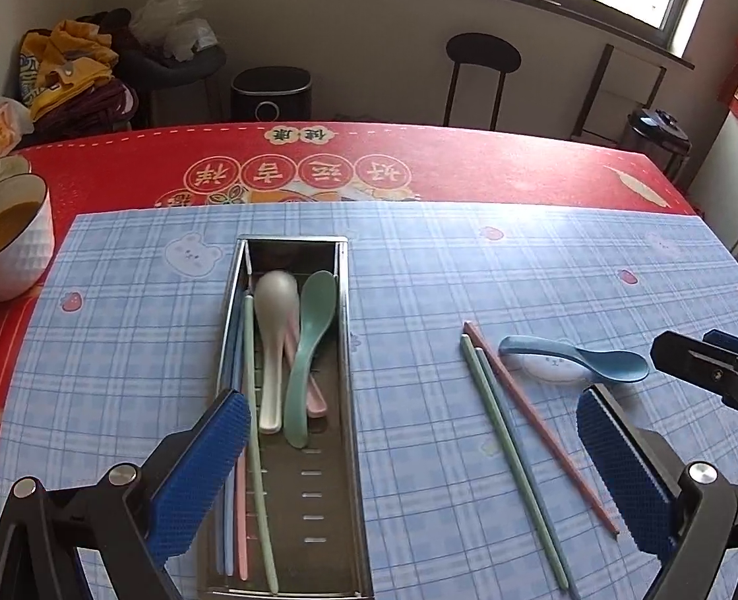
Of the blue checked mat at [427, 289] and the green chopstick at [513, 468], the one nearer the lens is the green chopstick.
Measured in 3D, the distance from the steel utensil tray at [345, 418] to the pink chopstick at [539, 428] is 15 centimeters.
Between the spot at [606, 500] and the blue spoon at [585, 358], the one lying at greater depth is the blue spoon at [585, 358].
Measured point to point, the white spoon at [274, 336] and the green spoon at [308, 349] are 3 centimeters apart.
